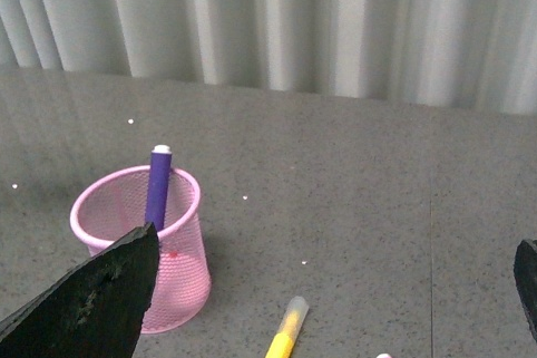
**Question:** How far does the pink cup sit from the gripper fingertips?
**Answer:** Around 28.7 cm.

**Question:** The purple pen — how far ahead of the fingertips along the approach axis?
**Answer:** Around 19.7 cm.

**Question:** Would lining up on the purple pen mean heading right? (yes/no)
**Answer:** No.

